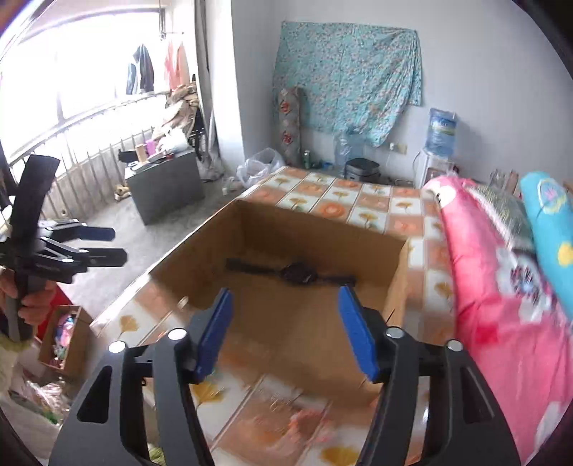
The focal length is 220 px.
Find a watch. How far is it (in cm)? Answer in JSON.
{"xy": [299, 273], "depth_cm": 38.6}
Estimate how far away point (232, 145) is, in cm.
176.3
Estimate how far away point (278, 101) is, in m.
1.731
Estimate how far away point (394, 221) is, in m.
0.524
